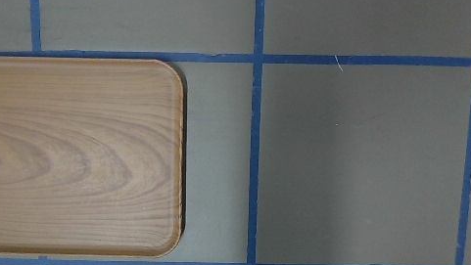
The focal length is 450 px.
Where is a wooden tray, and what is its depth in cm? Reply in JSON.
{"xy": [37, 154], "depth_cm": 51.4}
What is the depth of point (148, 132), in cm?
51.0
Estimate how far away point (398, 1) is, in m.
0.490
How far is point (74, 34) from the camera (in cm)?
49.7
